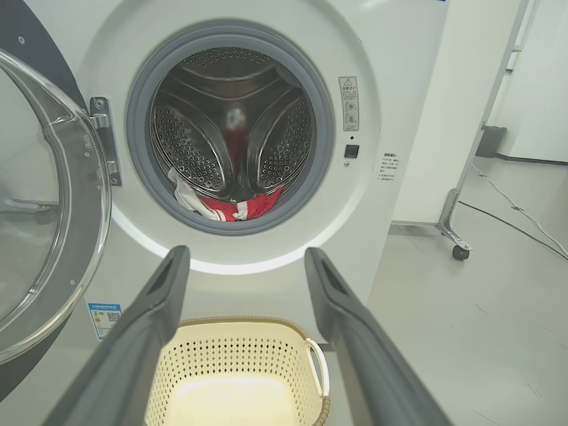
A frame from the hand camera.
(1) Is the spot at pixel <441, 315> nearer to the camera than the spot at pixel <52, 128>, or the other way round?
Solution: the spot at pixel <52, 128>
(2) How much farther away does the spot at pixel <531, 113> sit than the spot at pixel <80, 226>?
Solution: 2588 millimetres
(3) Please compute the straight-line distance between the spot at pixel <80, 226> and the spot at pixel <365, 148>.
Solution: 430 millimetres
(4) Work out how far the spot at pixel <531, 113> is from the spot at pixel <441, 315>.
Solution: 3030 millimetres
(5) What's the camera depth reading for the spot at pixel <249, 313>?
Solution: 585 millimetres
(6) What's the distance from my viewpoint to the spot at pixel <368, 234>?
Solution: 543 millimetres
